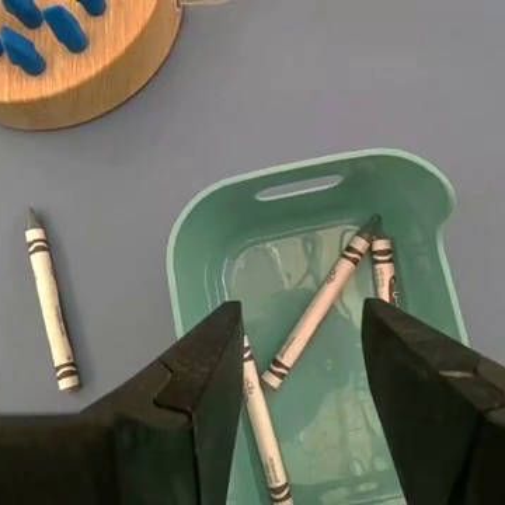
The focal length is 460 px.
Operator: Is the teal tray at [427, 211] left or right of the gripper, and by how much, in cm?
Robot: Right 5.6 cm
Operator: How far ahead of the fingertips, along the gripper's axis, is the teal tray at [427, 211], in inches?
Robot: 3.2 in
